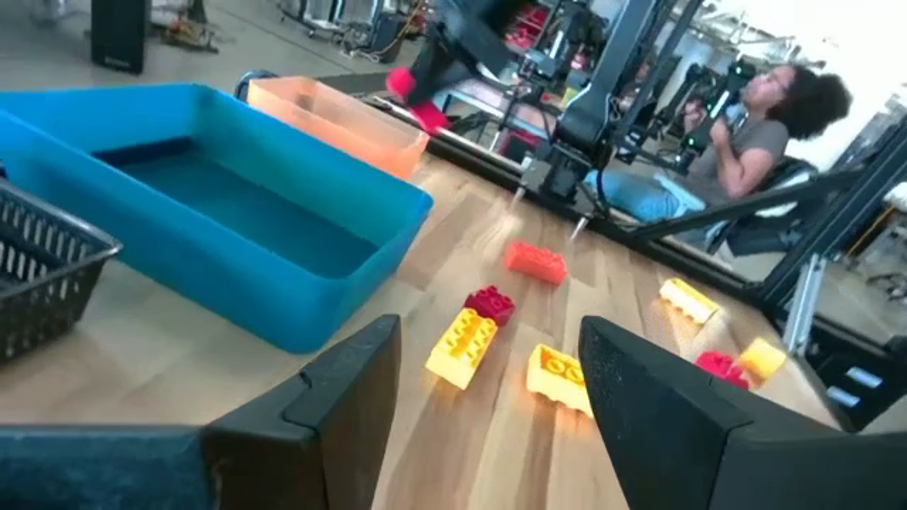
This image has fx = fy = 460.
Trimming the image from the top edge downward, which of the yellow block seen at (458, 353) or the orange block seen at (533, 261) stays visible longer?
the yellow block

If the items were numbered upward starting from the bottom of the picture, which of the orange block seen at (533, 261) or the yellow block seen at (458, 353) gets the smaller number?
the yellow block

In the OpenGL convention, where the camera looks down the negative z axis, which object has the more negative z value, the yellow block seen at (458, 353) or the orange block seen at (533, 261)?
the orange block

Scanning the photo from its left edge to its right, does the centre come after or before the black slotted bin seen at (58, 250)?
after

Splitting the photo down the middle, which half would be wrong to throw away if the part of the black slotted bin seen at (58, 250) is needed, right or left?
left

